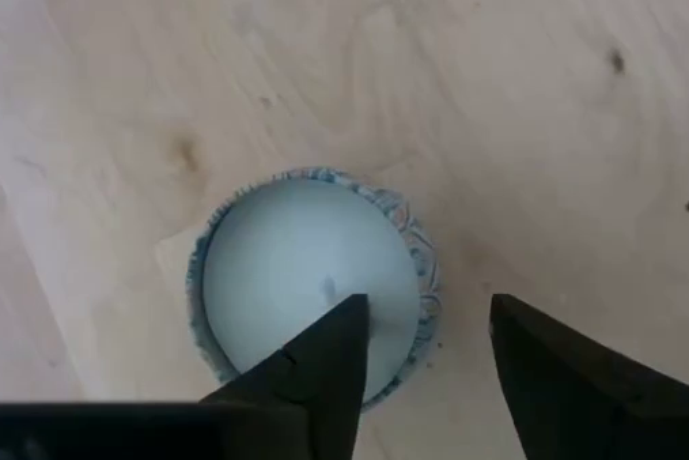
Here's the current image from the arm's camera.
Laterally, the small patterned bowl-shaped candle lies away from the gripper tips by 28mm left.
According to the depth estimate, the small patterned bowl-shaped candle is 102mm from the camera.
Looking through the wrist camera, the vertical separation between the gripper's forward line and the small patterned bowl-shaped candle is 10mm up.
